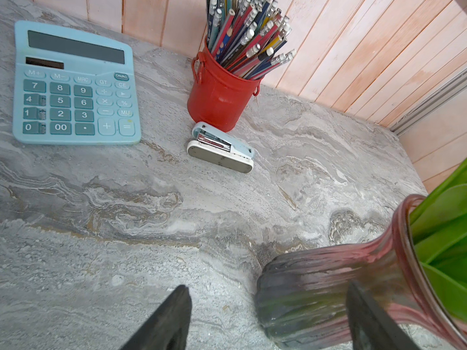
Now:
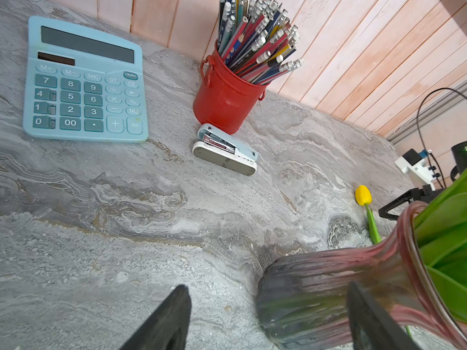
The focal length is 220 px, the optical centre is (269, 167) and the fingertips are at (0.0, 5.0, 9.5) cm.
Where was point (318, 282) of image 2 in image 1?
[317, 280]
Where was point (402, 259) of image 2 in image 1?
[397, 257]
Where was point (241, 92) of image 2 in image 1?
[233, 88]
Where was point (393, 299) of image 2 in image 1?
[390, 298]
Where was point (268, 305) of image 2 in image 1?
[267, 304]
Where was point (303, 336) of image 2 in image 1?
[304, 334]
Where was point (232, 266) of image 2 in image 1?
[230, 266]
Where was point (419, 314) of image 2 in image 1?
[416, 313]
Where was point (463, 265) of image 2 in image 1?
[461, 262]
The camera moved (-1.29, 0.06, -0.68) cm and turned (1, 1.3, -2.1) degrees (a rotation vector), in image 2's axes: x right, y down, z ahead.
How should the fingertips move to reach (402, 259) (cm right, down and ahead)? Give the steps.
In image 1: (397, 257)
Lens distortion: small
With the camera's turn undone = (397, 257) rotated by (-1, -1.3, 2.1) degrees = (388, 265)
Shift in x = 388 − 402 = -14 px
Pixels from centre = 388 − 269 = 119 px
Depth = (focal length × move right − pixels from centre × move ahead) / shift = (220 × (-1.29) − 119 × (-0.68)) / (-14) = (-283.8 − (-80.92)) / (-14) = -202.88 / (-14) = 14.5 cm
Right of the camera ≈ 8.8 cm
Down from the camera ≈ 5.7 cm
From the fingertips = (right, down, depth) − fingertips = (8.8, 5.7, 14.5) − (0.0, 5.0, 9.5) = (8.8, 0.7, 5.0) cm
If I closed now, would that point be between the fingertips? no
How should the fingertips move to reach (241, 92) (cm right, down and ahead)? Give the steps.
In image 1: (233, 88)
Lens distortion: small
With the camera's turn undone = (233, 88) rotated by (-1, -1.3, 2.1) degrees = (231, 91)
Shift in x = 231 − 241 = -10 px
Pixels from centre = 231 − 269 = -38 px
Depth = (focal length × move right − pixels from centre × move ahead) / shift = (220 × (-1.29) − (-38) × (-0.68)) / (-10) = (-283.8 − 25.84) / (-10) = -309.64 / (-10) = 31.0 cm
Right of the camera ≈ -4.0 cm
Down from the camera ≈ -9.8 cm
From the fingertips = (right, down, depth) − fingertips = (-4.0, -9.8, 31.0) − (0.0, 5.0, 9.5) = (-4.0, -14.8, 21.5) cm
If I closed now, would that point be between the fingertips? no
